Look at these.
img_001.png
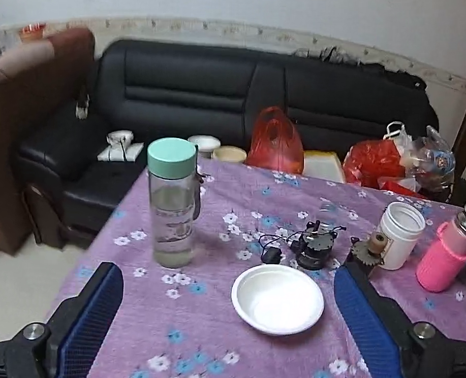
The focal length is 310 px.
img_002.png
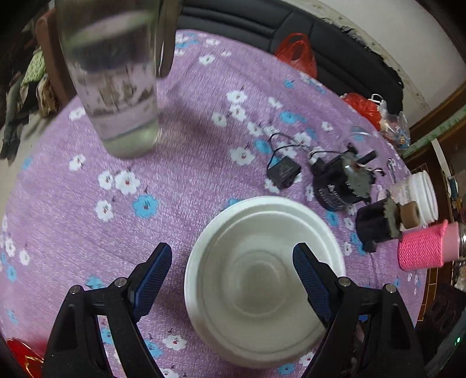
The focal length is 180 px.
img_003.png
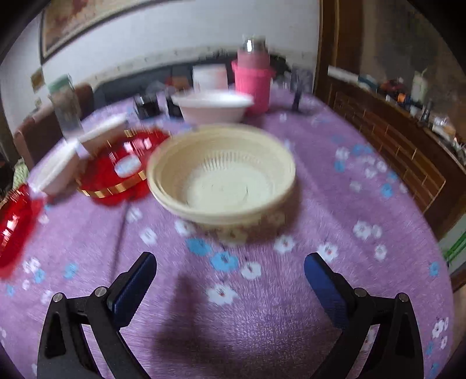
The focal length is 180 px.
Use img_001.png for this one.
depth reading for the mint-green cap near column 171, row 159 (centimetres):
39
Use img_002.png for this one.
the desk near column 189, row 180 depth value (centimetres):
16
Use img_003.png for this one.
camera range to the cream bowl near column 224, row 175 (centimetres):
22
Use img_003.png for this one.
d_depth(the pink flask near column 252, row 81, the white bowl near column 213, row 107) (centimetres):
5
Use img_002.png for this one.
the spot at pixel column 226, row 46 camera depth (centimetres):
26
